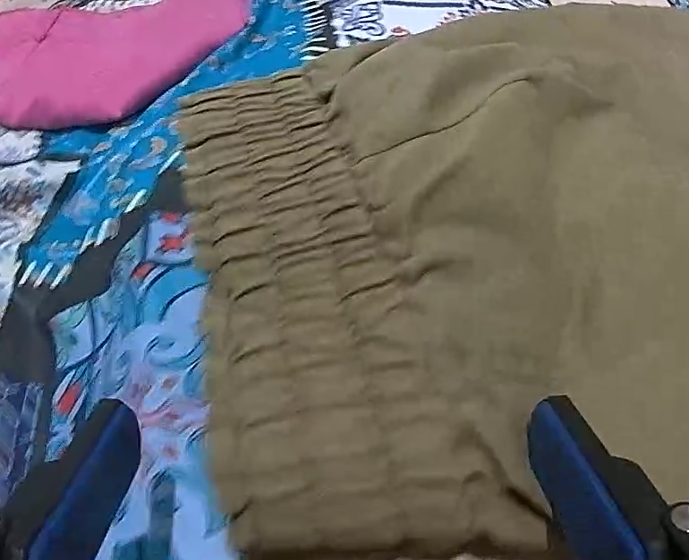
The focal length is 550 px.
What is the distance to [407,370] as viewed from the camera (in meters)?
0.127

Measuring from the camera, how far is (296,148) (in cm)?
17.3

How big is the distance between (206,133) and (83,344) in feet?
0.409

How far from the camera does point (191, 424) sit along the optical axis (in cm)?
15.2

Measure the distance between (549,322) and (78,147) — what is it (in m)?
0.334

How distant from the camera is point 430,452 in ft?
0.378

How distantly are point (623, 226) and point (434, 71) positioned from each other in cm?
8.5

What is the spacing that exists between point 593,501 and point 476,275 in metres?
0.075

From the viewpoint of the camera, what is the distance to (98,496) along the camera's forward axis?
0.259ft

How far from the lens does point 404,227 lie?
0.487ft

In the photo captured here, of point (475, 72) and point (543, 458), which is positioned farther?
point (475, 72)

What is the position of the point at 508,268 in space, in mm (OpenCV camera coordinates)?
(43, -3, 141)

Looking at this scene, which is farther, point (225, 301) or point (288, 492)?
point (225, 301)

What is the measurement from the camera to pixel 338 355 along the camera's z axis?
0.430ft

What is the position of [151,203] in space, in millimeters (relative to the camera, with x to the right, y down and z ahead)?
(-84, -33, 227)

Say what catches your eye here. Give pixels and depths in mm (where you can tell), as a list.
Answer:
- blue patchwork-print bedcover [116,327]
- folded magenta garment [98,50]: 378 mm
- olive-green cotton pants [555,256]: 144 mm

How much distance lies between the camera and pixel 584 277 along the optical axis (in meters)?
0.139

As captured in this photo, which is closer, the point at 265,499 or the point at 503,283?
the point at 265,499
